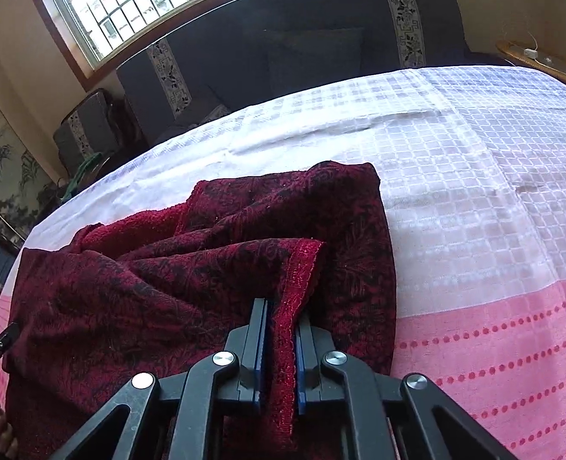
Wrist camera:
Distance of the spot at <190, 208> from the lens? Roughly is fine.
0.19 m.

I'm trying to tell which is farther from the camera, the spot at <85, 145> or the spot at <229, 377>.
The spot at <85, 145>.

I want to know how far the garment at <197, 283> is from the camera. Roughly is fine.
0.12 m.

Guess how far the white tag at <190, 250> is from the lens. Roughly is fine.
White tag not found.

